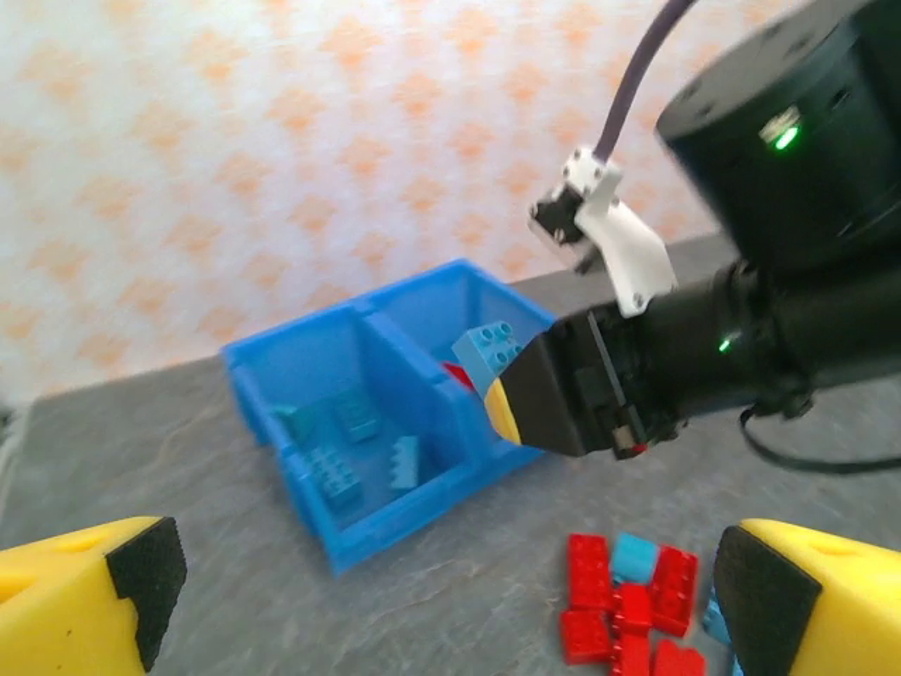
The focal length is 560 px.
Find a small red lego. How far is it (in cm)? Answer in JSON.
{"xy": [673, 578], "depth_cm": 43.8}
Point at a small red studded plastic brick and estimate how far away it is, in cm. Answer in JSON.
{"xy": [583, 630], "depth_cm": 41.1}
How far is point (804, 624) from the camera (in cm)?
7.3
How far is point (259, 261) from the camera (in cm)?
69.9
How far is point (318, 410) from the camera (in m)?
0.629
